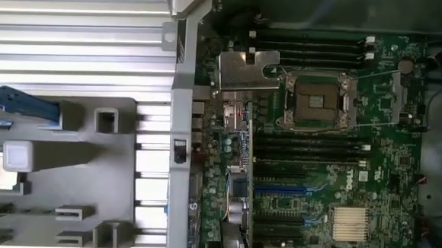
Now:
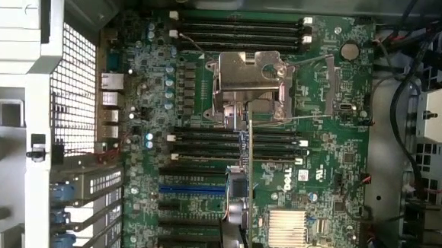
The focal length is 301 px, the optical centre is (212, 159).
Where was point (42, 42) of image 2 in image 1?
[177, 62]
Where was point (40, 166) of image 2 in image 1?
[181, 166]
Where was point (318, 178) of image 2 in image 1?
[376, 178]
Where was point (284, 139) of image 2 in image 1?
[346, 144]
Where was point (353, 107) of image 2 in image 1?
[409, 115]
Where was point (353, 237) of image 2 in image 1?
[409, 232]
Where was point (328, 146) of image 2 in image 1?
[385, 150]
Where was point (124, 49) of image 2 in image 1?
[204, 63]
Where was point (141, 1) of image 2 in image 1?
[225, 22]
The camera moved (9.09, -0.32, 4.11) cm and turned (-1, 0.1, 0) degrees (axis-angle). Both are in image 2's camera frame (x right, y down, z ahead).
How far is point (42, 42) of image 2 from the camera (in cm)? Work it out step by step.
Same point in image 1: (177, 62)
Lens distortion: small
Corrected for the turn = (177, 62) rotated by (1, -0.1, 0) degrees = (176, 56)
Disparity in x = 176 - 42 = 134 px
Pixels from centre = 176 - 212 = -36 px
Depth = (focal length * move right - pixels from centre * move ahead) / disparity = (301 * 9.09 - (-36) * 4.11) / 134 = (2736.09 - (-147.96)) / 134 = 2884.05 / 134 = 21.5 cm
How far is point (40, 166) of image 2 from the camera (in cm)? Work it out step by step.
Same point in image 1: (181, 166)
Lens distortion: small
Corrected for the turn = (181, 166) rotated by (1, -0.1, 0) degrees = (180, 161)
Disparity in x = 180 - 40 = 140 px
Pixels from centre = 180 - 212 = -32 px
Depth = (focal length * move right - pixels from centre * move ahead) / disparity = (301 * 9.09 - (-32) * 4.11) / 140 = (2736.09 - (-131.52)) / 140 = 2867.61 / 140 = 20.5 cm
